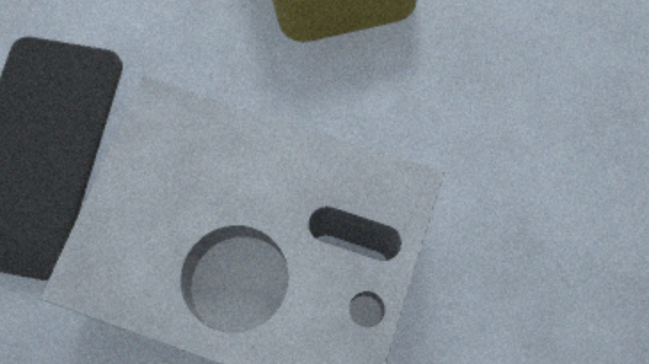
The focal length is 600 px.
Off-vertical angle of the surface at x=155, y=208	90°
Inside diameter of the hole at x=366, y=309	0.016 meters
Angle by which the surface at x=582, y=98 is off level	0°
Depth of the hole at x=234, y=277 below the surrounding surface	0.023 meters
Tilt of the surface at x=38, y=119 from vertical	90°
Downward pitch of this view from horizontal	72°
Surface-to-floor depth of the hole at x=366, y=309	0.016 meters
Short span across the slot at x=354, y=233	0.017 meters
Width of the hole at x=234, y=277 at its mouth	0.050 meters
